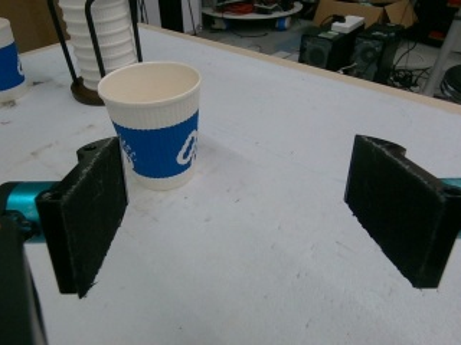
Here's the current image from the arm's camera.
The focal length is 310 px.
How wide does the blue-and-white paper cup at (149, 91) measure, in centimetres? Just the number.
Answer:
6.2
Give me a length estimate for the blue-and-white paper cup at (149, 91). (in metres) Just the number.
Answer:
0.108
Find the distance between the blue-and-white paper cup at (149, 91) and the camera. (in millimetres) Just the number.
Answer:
275
